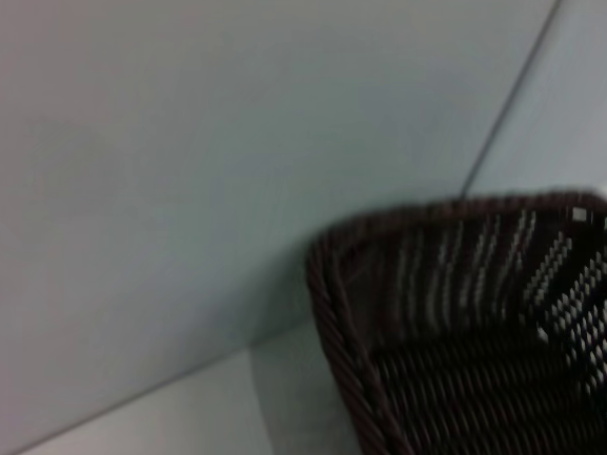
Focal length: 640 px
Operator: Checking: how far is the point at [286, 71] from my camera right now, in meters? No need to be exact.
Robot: About 0.25 m.
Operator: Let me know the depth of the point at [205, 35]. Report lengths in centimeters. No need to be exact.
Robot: About 21 cm.
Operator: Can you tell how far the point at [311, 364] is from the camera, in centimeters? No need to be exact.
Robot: About 42 cm.
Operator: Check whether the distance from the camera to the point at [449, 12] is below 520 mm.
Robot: Yep.
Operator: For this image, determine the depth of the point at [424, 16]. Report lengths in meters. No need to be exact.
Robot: About 0.27 m.
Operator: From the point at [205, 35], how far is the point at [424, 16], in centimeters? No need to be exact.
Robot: About 10 cm.
